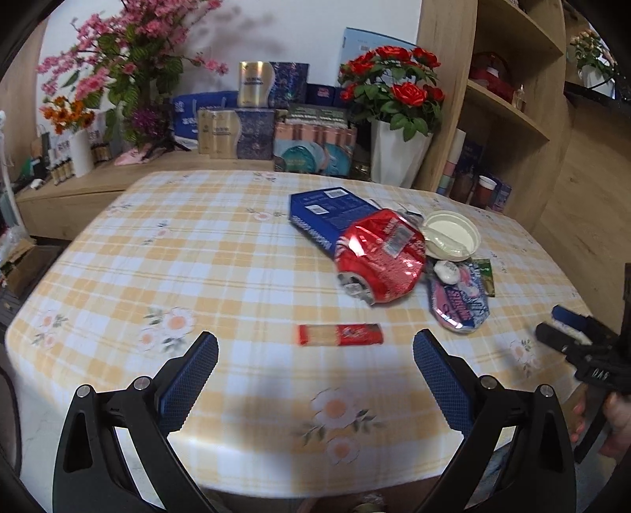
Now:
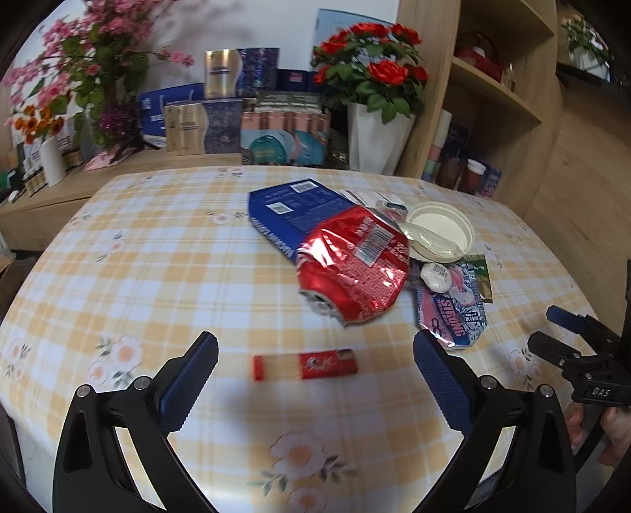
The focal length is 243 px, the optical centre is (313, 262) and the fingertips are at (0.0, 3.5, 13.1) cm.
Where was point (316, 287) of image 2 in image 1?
[353, 270]
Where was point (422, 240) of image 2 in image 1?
[436, 241]
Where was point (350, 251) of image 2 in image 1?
[378, 245]
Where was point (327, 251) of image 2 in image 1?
[360, 244]
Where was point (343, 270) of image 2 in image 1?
[373, 259]
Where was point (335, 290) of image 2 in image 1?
[368, 273]
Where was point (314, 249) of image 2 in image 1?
[350, 242]
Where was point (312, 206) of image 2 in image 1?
[344, 209]
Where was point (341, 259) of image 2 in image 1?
[371, 251]
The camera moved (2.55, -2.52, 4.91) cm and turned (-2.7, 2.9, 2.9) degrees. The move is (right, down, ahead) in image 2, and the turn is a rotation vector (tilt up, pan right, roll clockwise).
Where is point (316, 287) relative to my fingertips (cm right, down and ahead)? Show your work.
In image 1: (353, 270)
Lens distortion: small
With the camera's turn undone = (353, 270) rotated by (2.7, -2.9, -2.9) degrees = (341, 257)
Disparity in y = 257 - 287 = -30 px
Pixels from centre = 257 - 262 = -5 px
Depth = (focal length · move down - pixels from centre · move ahead) / disparity = (243 · (-2.52) - (-5) · 4.91) / (-30) = (-612.36 - (-24.55)) / (-30) = -587.81 / (-30) = 19.6 cm
Right of the camera = (x - centre x) · depth / focal length = (316 - 313) · 19.6 / 243 = 0.2 cm
Down from the camera = (y - centre y) · depth / focal length = (287 - 262) · 19.6 / 243 = 2.0 cm
Offset = (right, down, depth) - fingertips = (0.2, 2.0, 19.6) - (0.0, 3.5, 13.1) = (0.2, -1.5, 6.5) cm
Would the fingertips close on that exact spot? no
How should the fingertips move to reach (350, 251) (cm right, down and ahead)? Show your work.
In image 1: (378, 245)
Lens distortion: small
With the camera's turn undone = (378, 245) rotated by (2.7, -2.9, -2.9) degrees = (364, 231)
Disparity in y = 231 - 251 = -20 px
Pixels from centre = 231 - 262 = -31 px
Depth = (focal length · move down - pixels from centre · move ahead) / disparity = (243 · (-2.52) - (-31) · 4.91) / (-20) = (-612.36 - (-152.21)) / (-20) = -460.15 / (-20) = 23.0 cm
Right of the camera = (x - centre x) · depth / focal length = (350 - 313) · 23.0 / 243 = 3.5 cm
Down from the camera = (y - centre y) · depth / focal length = (251 - 262) · 23.0 / 243 = -1.0 cm
Offset = (right, down, depth) - fingertips = (3.5, -1.0, 23.0) - (0.0, 3.5, 13.1) = (3.5, -4.5, 9.9) cm
Would the fingertips close on that exact spot? no
